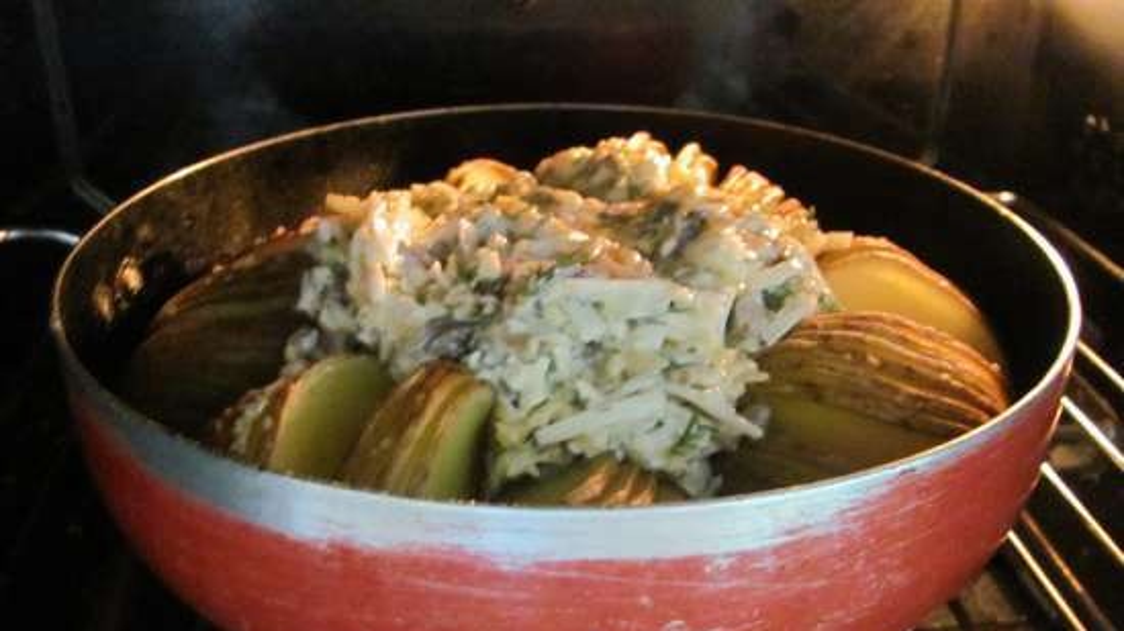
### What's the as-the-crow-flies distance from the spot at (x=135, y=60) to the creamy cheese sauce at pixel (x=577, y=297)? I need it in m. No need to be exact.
0.21

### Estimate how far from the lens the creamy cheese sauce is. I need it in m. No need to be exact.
0.49

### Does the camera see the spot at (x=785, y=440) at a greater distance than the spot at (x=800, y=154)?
Nope.

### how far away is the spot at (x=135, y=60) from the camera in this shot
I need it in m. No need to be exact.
0.64

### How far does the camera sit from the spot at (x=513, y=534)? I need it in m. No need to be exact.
0.42

